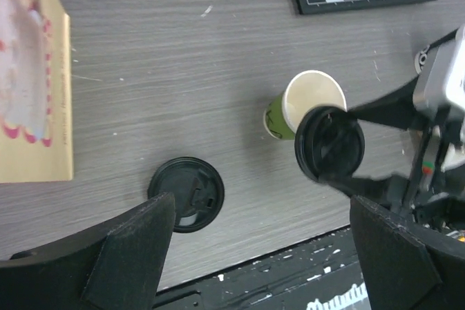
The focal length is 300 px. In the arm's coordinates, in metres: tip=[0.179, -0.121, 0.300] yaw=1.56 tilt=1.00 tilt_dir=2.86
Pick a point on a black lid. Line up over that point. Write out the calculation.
Black lid: pixel (186, 177)
Spot straight below the gripper: (190, 191)
Offset right in the picture ≈ -0.005 m
Offset up in the picture ≈ 0.018 m
Picture right, in the arm's axes = (cos(yaw), sin(yaw)) = (cos(1.56), sin(1.56)) = (0.011, 1.000)
Picture up, in the arm's axes = (-sin(yaw), cos(yaw)) = (-1.000, 0.011)
Move = offset right × picture right + offset up × picture up = -0.005 × (0.011, 1.000) + 0.018 × (-1.000, 0.011) = (-0.018, -0.005) m
Target = tip + move = (0.179, -0.121) + (-0.018, -0.005) = (0.161, -0.126) m
Distance to move = √((-0.018)² + (-0.005)²) = 0.019 m
Lined up already (within 0.02 m)? 0.019 < 0.02, so yes
